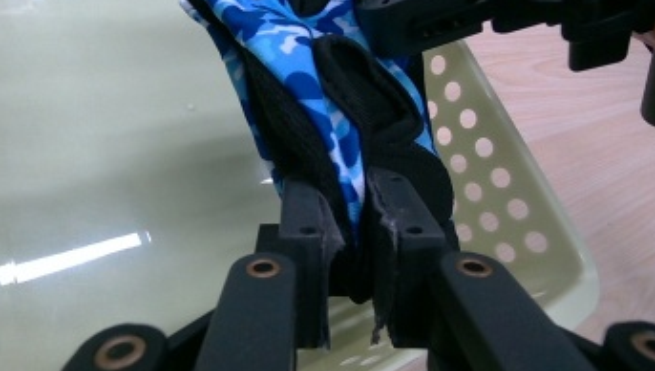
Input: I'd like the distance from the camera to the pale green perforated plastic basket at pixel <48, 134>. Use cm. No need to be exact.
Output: about 17 cm
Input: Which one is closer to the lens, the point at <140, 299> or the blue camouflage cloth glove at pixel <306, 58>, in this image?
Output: the blue camouflage cloth glove at pixel <306, 58>
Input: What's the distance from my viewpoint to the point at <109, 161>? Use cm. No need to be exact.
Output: about 18 cm
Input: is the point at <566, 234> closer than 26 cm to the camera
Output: yes
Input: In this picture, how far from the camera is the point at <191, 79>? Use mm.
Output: about 218 mm
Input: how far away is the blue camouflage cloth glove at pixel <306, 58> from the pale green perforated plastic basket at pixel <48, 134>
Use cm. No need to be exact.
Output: about 14 cm
